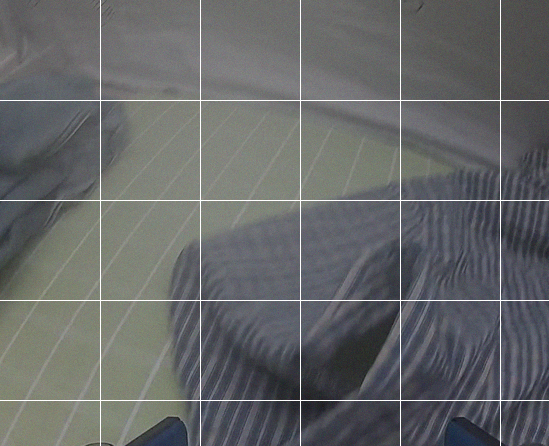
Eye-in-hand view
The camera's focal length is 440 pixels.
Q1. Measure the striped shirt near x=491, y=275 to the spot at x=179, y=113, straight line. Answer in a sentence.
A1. The striped shirt near x=491, y=275 and the spot at x=179, y=113 are 38.0 centimetres apart.

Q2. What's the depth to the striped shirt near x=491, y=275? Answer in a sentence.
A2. The depth at the striped shirt near x=491, y=275 is 33.1 centimetres.

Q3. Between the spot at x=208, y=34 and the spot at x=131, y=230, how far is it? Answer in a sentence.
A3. The spot at x=208, y=34 lies at a distance from the spot at x=131, y=230 of about 29.2 centimetres.

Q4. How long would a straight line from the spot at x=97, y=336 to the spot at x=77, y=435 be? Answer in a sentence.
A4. Between the spot at x=97, y=336 and the spot at x=77, y=435, the distance is 7.4 centimetres.

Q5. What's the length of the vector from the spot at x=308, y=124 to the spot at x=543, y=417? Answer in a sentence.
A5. The distance of the spot at x=308, y=124 from the spot at x=543, y=417 is about 38.1 centimetres.

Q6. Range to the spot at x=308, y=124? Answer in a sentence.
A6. The distance from the camera to the spot at x=308, y=124 comes out to 48.9 centimetres.

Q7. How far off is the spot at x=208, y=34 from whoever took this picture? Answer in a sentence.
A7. The spot at x=208, y=34 lies at roughly 51.0 centimetres from the camera.

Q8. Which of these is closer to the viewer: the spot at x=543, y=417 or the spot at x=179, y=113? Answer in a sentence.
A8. Measured from the camera, the closer of the spot at x=543, y=417 and the spot at x=179, y=113 is the spot at x=543, y=417.

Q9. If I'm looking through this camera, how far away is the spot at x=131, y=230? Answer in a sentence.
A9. The depth at the spot at x=131, y=230 is 35.5 centimetres.

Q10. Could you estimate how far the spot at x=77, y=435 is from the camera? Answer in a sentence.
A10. In this image, the depth of the spot at x=77, y=435 is roughly 22.6 centimetres.

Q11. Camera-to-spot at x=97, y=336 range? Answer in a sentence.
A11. From the viewpoint of this photo, the spot at x=97, y=336 is 28.0 centimetres away.

